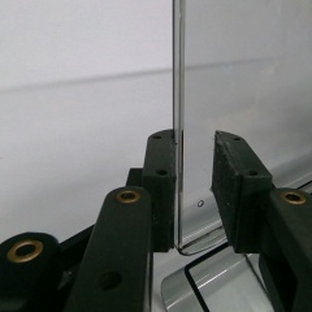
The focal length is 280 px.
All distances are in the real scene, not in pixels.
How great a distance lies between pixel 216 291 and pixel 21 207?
0.380 feet

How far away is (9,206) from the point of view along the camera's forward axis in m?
0.15

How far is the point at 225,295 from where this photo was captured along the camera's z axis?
0.516 ft

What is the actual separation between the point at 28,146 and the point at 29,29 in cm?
10.4

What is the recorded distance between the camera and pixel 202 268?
0.16 meters

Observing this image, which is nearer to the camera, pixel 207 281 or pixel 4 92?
pixel 207 281

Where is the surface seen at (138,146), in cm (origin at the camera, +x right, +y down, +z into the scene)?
(-1.2, -0.7, 19.5)

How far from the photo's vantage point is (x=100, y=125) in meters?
0.19

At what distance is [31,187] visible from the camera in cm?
15.9

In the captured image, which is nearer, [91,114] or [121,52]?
[91,114]

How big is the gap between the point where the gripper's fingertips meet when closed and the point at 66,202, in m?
0.09

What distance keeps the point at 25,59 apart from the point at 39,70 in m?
0.01

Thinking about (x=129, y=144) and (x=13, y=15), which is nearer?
(x=129, y=144)

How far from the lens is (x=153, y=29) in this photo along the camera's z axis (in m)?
0.27

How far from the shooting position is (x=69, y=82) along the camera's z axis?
0.20m

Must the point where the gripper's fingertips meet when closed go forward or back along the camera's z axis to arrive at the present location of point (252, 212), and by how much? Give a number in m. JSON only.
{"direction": "back", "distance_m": 0.044}

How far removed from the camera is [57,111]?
0.621 ft

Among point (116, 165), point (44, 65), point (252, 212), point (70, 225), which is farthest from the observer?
point (44, 65)

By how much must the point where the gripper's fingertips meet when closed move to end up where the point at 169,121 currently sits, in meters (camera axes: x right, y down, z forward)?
(-0.007, -0.028, 0.104)

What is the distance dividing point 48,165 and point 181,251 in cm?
9.8

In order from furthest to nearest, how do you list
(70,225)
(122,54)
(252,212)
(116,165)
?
(122,54), (116,165), (70,225), (252,212)

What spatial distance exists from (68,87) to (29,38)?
52 millimetres

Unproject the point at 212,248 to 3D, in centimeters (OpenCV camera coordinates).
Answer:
(2.4, 3.8, 11.5)

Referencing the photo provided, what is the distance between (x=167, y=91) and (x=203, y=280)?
14.4 centimetres

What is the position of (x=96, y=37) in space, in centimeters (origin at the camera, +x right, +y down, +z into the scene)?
(-4.9, -9.9, 23.8)

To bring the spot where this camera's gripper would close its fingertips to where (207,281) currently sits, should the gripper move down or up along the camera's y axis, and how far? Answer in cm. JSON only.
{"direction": "down", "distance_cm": 6.9}

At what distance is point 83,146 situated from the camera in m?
0.18
